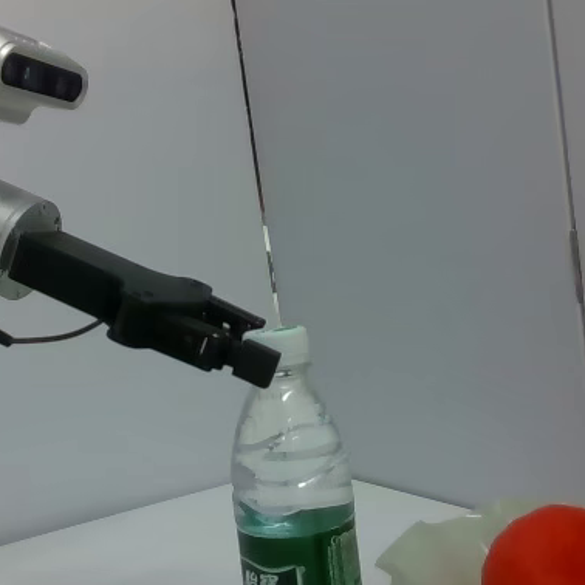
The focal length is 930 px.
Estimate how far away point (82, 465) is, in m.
0.89
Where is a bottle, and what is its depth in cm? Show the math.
Pixel: (294, 502)
Edge pixels: (239, 527), (353, 515)
Size in the image = √((353 - 239)² + (527 - 515)²) = 115 px
Real size ≈ 5.6 cm
Depth = focal length × real size / size in the image = 930 × 5.6 / 115 = 45.3 cm
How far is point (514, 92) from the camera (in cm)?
63.9
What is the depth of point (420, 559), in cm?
51.2
